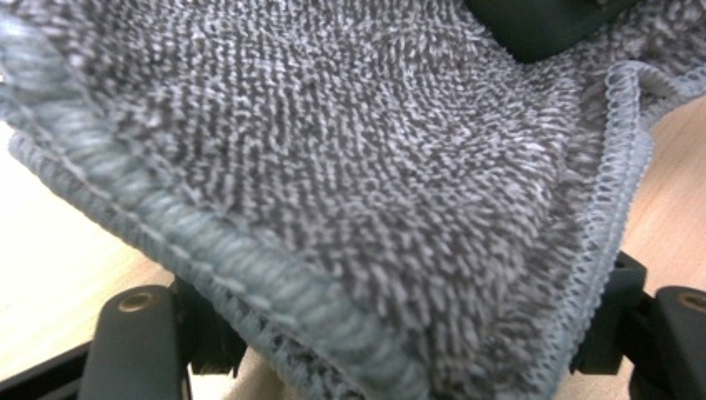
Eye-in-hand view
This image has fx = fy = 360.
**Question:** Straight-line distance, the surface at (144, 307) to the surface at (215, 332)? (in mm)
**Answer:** 13 mm

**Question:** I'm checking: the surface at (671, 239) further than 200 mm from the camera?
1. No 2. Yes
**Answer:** 1. No

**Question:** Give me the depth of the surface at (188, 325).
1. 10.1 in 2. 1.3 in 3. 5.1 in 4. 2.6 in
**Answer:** 4. 2.6 in

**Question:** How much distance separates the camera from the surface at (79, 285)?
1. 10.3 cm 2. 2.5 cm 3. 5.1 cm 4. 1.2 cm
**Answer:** 1. 10.3 cm

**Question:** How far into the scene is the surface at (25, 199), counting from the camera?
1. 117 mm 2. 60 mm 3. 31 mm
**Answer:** 1. 117 mm

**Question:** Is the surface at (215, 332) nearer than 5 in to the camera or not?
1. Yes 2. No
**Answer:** 1. Yes

